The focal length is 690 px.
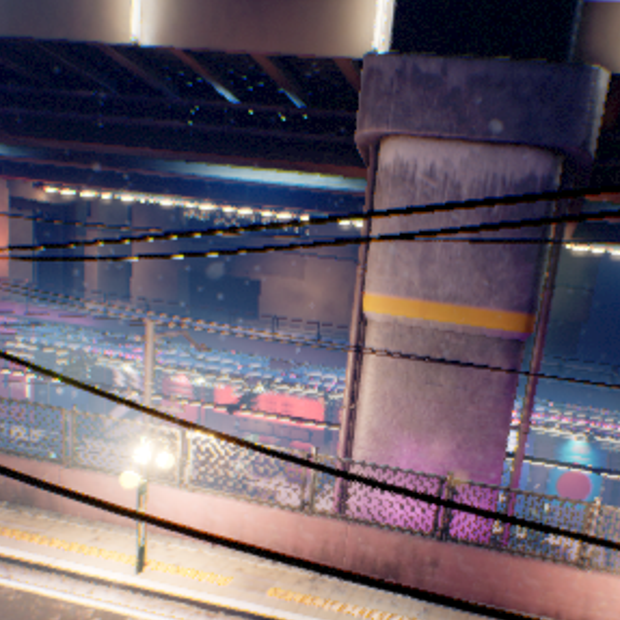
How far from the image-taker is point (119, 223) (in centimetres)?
6686

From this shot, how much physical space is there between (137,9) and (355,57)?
4.60 meters

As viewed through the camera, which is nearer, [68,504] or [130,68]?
[68,504]

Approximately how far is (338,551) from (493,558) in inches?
113

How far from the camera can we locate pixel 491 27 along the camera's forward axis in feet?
41.8

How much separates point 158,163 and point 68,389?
20445 mm

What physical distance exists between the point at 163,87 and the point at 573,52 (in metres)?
9.93

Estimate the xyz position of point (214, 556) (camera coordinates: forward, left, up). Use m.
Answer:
(12.64, 1.79, -4.71)

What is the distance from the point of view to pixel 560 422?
32.6 metres

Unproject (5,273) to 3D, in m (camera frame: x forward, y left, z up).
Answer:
(44.51, 17.90, 1.58)

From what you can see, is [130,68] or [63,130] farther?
[63,130]

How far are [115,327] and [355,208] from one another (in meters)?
15.3

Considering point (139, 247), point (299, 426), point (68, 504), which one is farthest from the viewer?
point (139, 247)

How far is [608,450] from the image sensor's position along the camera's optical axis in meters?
31.8

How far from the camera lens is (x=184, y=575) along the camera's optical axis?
11730 millimetres

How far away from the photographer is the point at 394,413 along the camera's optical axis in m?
13.5

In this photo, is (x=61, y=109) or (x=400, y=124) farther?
(x=61, y=109)

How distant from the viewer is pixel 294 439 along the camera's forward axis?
122 feet

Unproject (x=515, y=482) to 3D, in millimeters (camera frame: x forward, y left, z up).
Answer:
(13513, -4255, -3584)

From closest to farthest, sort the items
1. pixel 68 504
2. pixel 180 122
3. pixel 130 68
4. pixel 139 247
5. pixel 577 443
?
1. pixel 68 504
2. pixel 130 68
3. pixel 180 122
4. pixel 577 443
5. pixel 139 247

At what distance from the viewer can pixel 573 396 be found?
32.4 meters

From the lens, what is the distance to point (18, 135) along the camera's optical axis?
20.9 m

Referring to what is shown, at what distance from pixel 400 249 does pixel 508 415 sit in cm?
376
